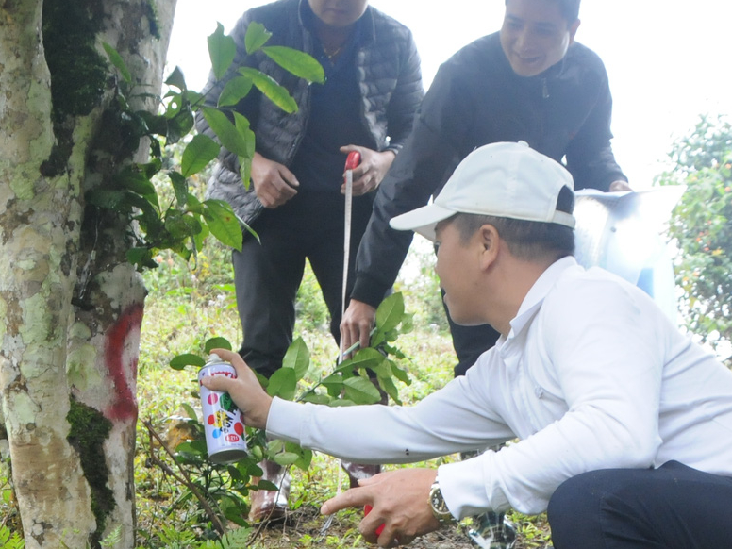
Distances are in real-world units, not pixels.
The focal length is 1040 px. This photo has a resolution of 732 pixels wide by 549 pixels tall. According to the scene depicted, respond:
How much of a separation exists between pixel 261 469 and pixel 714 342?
8145 millimetres

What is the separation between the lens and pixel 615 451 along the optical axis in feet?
6.67

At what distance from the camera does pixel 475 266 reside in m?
2.37

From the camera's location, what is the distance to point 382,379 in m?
2.85

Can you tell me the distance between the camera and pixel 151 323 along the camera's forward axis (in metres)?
6.59

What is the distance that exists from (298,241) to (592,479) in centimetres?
180

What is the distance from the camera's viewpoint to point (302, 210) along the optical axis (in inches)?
143

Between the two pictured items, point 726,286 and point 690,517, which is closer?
point 690,517

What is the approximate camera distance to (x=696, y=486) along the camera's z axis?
210cm

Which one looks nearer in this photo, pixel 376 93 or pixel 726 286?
pixel 376 93

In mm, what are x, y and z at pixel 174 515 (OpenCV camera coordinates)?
(-555, 696, 2961)

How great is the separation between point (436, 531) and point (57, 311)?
1954mm

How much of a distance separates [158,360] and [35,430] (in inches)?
130

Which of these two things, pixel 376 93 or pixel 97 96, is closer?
pixel 97 96

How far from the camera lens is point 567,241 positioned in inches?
93.6

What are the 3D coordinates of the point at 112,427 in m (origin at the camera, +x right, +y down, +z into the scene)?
(-0.61, 0.37, 2.44)

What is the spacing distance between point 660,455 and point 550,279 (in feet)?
1.39

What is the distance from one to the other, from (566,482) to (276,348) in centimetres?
164

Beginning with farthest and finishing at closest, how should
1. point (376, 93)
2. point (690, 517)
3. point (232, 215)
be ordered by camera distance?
point (376, 93)
point (232, 215)
point (690, 517)

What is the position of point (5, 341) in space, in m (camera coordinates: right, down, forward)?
(-0.83, 0.16, 2.31)

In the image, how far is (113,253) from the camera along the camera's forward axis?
245 cm

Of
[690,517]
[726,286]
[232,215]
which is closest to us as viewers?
[690,517]

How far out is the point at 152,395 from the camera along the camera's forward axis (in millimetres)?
4864
